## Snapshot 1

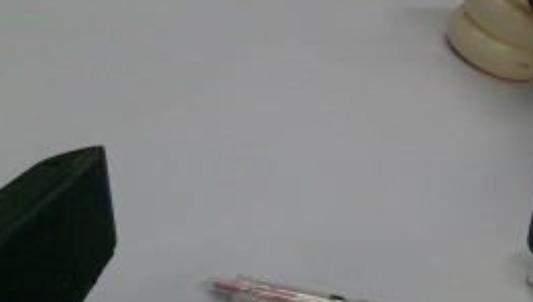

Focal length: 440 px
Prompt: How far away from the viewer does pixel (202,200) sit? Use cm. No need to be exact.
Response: 23

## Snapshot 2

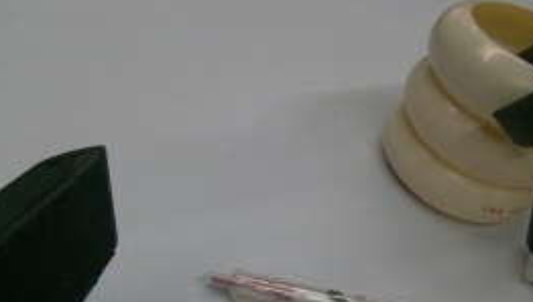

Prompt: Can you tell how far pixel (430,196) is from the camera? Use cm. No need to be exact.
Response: 25

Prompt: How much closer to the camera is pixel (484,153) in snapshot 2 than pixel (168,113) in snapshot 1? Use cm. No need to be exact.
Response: 6

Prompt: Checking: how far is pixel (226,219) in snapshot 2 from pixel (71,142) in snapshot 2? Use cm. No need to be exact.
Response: 9

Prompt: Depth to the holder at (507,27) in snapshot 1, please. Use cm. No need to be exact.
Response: 36

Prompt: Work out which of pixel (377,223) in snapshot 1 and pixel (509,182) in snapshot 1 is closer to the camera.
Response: pixel (377,223) in snapshot 1

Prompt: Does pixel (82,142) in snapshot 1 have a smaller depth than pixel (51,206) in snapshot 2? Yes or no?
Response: No.

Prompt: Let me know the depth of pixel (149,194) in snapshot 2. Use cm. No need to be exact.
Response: 22

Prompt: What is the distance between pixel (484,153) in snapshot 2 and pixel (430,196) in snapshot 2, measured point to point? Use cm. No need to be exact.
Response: 4

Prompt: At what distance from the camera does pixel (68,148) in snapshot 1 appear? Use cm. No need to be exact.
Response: 24

